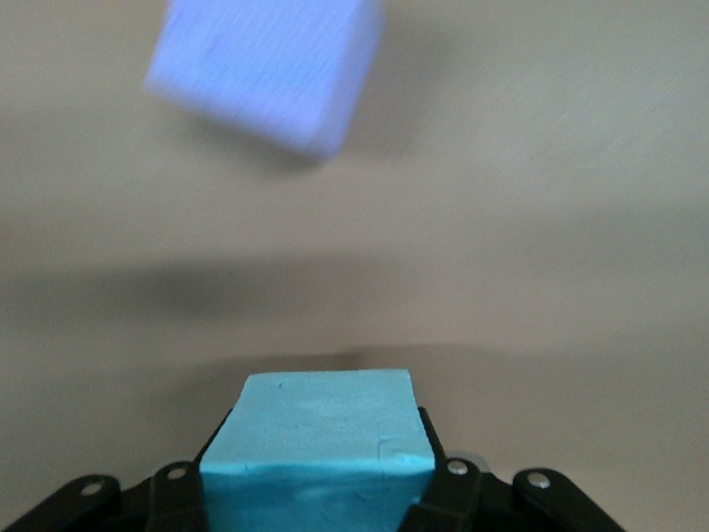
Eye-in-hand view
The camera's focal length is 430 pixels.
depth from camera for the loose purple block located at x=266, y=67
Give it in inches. About 5.5 inches from the camera.
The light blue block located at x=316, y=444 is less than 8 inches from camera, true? Yes
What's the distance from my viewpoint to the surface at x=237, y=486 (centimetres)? Estimated at 11.1 centimetres.
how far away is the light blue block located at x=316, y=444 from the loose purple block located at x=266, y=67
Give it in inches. Approximately 4.6 inches.
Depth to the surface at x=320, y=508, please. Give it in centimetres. The camera is 11.3 centimetres from the surface at x=320, y=508.
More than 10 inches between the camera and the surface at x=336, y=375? No
